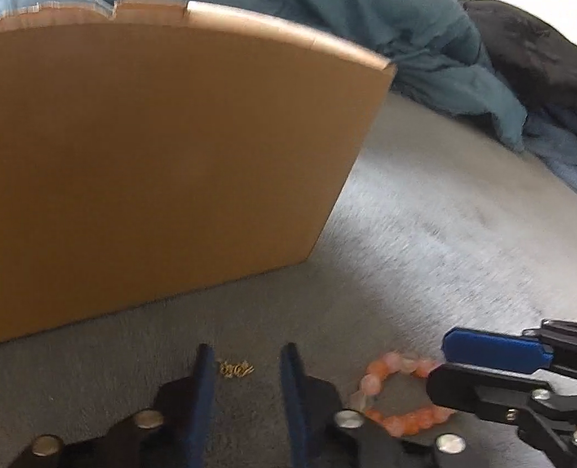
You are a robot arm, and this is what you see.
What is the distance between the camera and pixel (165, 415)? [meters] It's about 0.069 m away.
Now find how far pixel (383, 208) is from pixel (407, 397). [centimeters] I get 14.3 cm.
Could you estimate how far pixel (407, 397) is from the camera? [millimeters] Close to 132 mm.
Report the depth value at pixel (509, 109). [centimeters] Depth: 64.2 cm.
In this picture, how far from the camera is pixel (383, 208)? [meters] That's 0.243 m.
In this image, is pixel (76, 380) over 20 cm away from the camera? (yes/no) No
